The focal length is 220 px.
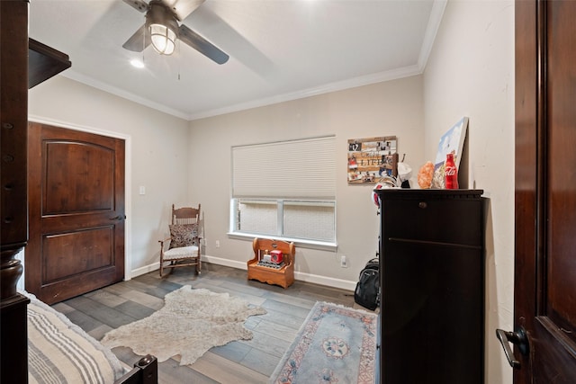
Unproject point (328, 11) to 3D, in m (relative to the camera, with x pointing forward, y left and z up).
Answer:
(1.71, -0.31, 1.40)

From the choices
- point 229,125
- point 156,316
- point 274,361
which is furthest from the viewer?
point 229,125

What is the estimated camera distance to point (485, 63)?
1.00m

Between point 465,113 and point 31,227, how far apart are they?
12.9ft

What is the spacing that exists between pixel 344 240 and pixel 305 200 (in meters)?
0.76

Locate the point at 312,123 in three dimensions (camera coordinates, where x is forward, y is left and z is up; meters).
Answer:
(3.04, -0.34, 0.94)

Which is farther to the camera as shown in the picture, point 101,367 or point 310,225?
point 310,225

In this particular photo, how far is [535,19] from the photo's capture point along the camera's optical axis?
1.82 ft

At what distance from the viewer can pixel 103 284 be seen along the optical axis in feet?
9.45

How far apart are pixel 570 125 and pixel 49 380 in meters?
1.60

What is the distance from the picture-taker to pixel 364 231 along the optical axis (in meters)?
2.74

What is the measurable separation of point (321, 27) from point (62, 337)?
8.33ft

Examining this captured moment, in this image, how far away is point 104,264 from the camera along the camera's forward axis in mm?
2914

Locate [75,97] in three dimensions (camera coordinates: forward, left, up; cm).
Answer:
(264, 255, 113)

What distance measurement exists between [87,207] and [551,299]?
3.84 m

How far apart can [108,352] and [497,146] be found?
5.85ft

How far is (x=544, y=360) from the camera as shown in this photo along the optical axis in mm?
518

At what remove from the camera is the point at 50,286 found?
2.45m

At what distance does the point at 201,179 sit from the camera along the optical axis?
394 centimetres

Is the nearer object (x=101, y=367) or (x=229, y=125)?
(x=101, y=367)

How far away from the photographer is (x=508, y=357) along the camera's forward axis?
63cm

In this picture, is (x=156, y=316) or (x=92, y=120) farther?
(x=92, y=120)

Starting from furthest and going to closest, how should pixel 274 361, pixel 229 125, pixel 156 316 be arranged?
pixel 229 125
pixel 156 316
pixel 274 361
